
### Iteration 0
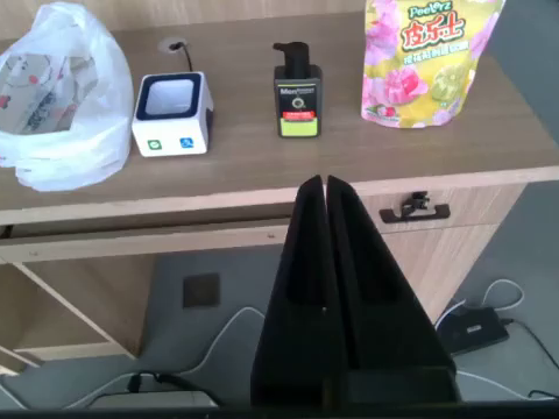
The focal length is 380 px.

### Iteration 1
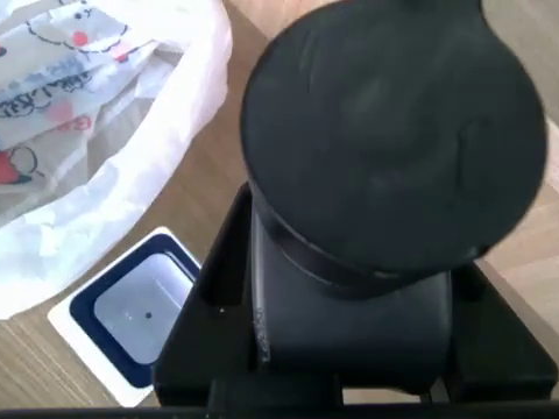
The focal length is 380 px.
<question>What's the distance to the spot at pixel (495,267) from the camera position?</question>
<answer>It's roughly 0.464 meters from the lens.</answer>
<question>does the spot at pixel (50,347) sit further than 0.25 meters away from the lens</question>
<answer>Yes</answer>
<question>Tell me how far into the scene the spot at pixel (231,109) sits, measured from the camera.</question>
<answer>Looks like 0.452 meters.</answer>
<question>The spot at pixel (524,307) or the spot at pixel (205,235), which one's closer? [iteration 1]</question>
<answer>The spot at pixel (205,235) is the nearer one.</answer>
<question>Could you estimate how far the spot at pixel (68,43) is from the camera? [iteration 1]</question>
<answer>The spot at pixel (68,43) sits about 0.377 meters away.</answer>
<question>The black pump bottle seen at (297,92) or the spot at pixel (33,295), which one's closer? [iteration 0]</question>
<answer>The black pump bottle seen at (297,92) is nearer the lens.</answer>
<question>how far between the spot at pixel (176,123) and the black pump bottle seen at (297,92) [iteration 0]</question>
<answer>That's roughly 0.168 meters.</answer>
